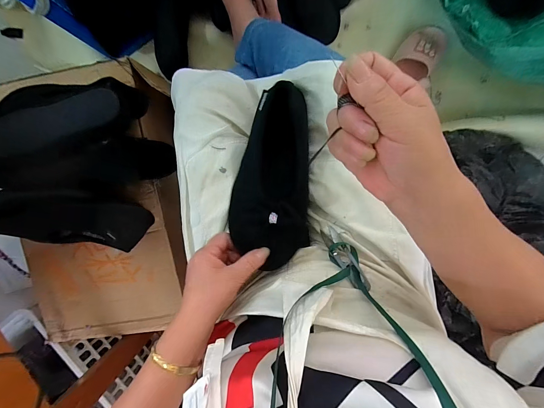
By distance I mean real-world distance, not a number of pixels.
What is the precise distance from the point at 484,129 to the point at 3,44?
149.7cm

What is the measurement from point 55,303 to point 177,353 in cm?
45.0

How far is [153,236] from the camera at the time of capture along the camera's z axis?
56.2cm

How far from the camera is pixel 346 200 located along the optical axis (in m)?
0.378

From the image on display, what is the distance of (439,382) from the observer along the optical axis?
18.1cm

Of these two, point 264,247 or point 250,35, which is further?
point 250,35

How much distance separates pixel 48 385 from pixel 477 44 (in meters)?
1.318

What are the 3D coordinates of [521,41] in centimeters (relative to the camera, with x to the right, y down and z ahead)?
(57.9, -37.6, 63.2)

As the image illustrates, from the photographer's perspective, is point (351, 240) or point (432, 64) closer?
point (351, 240)

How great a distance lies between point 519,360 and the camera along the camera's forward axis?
0.228 metres

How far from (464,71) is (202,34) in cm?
71.5

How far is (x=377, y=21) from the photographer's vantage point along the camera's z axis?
2.429ft

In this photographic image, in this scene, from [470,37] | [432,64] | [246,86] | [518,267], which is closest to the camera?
[518,267]

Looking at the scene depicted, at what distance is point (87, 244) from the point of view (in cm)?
54.9

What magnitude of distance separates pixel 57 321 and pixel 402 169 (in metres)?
0.737

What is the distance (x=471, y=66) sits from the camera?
71.8cm

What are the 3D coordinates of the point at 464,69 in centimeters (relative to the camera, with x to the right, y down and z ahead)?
(51.2, -35.7, 72.6)

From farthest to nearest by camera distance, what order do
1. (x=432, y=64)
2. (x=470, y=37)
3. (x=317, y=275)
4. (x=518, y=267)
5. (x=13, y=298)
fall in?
1. (x=13, y=298)
2. (x=432, y=64)
3. (x=470, y=37)
4. (x=317, y=275)
5. (x=518, y=267)

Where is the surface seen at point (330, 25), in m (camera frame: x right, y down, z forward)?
(0.152, -0.463, 0.705)

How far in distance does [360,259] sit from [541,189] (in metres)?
0.563

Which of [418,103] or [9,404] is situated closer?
[418,103]

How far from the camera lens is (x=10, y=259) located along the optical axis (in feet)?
2.526

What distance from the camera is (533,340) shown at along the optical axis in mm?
225
